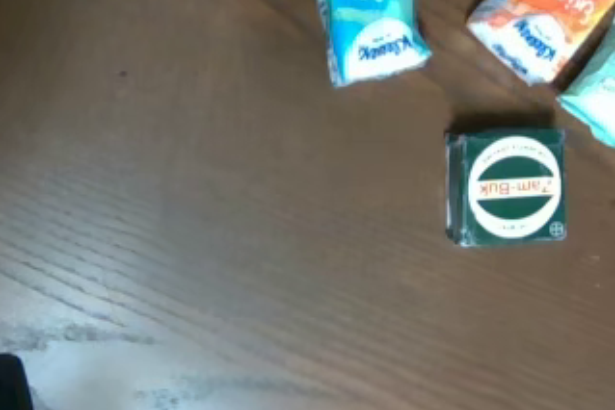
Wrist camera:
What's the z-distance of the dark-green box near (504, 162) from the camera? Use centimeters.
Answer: 34.0
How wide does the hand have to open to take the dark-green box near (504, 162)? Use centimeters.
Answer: 6.5
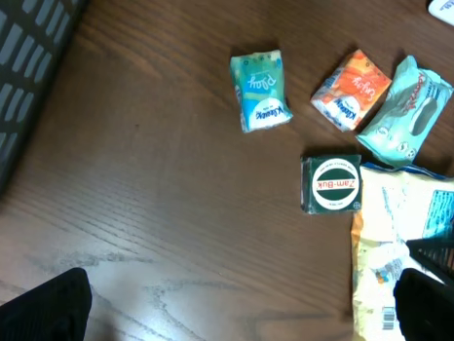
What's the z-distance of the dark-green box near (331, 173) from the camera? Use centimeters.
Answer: 34.0
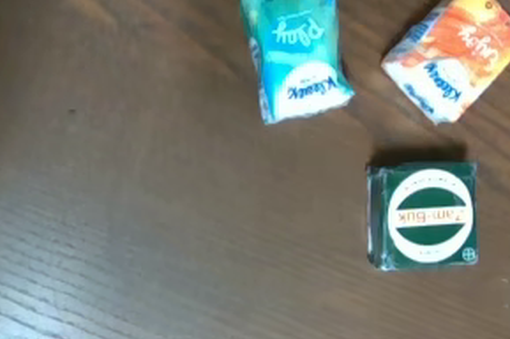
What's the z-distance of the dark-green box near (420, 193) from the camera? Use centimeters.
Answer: 34.1
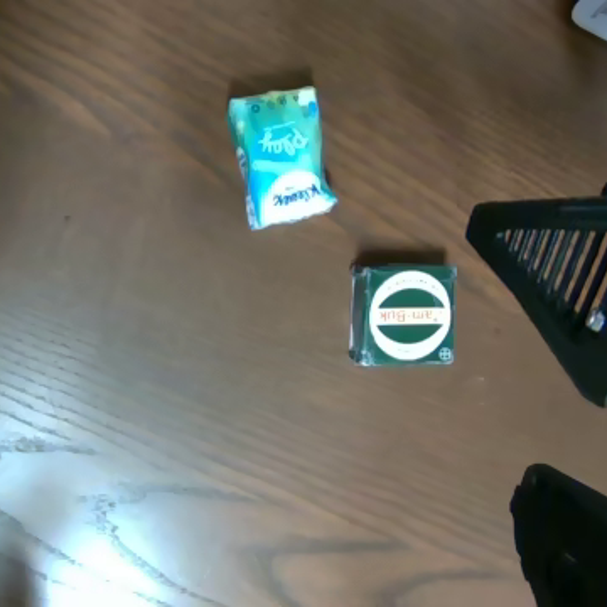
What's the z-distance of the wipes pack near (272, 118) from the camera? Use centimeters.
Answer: 31.4
